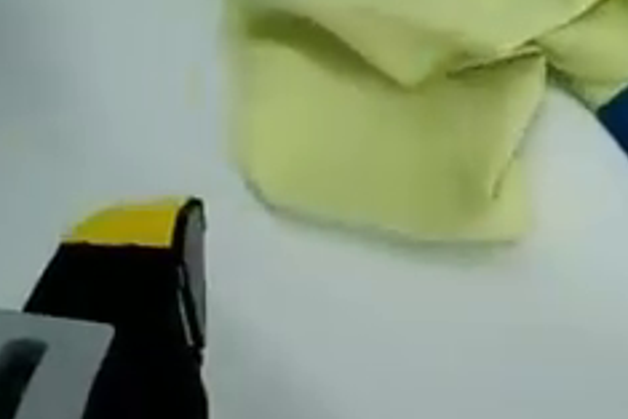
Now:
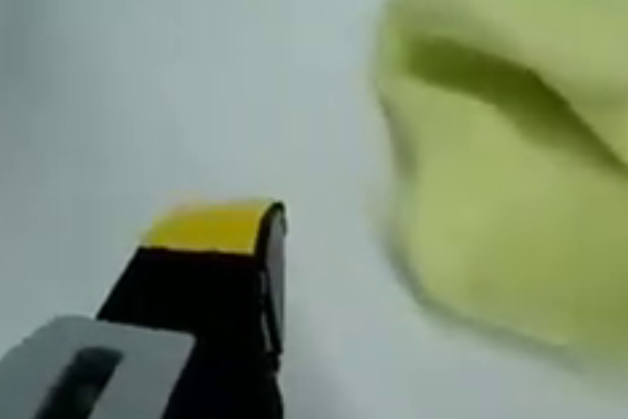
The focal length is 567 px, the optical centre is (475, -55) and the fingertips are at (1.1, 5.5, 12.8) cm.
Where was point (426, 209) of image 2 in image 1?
[264, 138]
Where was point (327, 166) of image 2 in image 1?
[197, 119]
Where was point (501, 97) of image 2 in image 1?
[313, 47]
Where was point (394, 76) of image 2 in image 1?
[239, 42]
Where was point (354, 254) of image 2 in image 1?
[220, 182]
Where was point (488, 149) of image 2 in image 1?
[306, 87]
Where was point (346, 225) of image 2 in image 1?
[212, 160]
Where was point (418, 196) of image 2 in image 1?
[255, 130]
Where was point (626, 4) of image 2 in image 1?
out of view
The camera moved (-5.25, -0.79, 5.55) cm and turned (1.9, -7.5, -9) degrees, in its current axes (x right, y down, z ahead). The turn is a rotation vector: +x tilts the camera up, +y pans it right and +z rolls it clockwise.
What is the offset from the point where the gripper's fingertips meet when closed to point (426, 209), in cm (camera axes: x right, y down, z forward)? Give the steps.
Same point in image 1: (264, 138)
Lens distortion: too large to triangulate
Estimated depth ≈ 15.2 cm
Right of the camera ≈ -1.4 cm
Down from the camera ≈ 7.7 cm
Offset = (right, down, depth) - fingertips = (-1.4, 7.7, 15.2) - (1.1, 5.5, 12.8) = (-2.5, 2.2, 2.4) cm
Between the fingers? no
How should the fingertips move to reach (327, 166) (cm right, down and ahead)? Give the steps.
Same point in image 1: (197, 119)
Lens distortion: large, but it mostly cancels out here
With the camera's turn undone = (197, 119) rotated by (-1.9, 7.5, 9) degrees = (258, 91)
Shift in y = 91 - 166 = -75 px
Pixels from centre = 91 - (-55) = 146 px
Depth = (focal length × move down - pixels from centre × move ahead) / shift = (567 × (-0.79) - 146 × 5.55) / (-75) = (-447.93 - 810.3) / (-75) = -1258.23 / (-75) = 16.8 cm
Right of the camera ≈ -4.8 cm
Down from the camera ≈ 7.1 cm
Offset = (right, down, depth) - fingertips = (-4.8, 7.1, 16.8) - (1.1, 5.5, 12.8) = (-5.9, 1.6, 4.0) cm
Between the fingers? no
